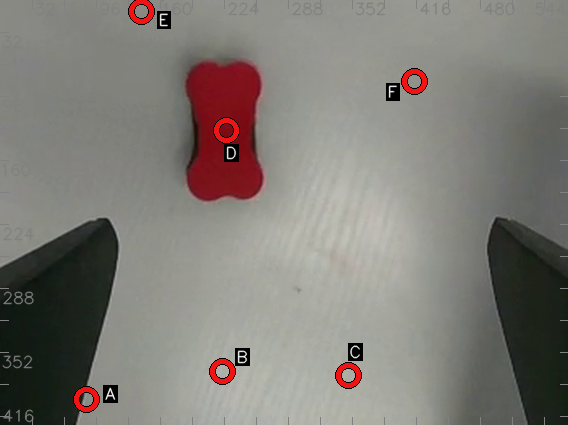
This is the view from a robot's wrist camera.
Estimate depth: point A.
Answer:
36.9cm.
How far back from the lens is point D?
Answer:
34.1cm.
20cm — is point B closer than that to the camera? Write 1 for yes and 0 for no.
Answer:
0
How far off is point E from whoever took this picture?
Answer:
34.0cm.
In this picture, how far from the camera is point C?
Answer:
38.0cm.
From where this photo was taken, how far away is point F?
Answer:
35.9cm.
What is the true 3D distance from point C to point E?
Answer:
23.8cm.
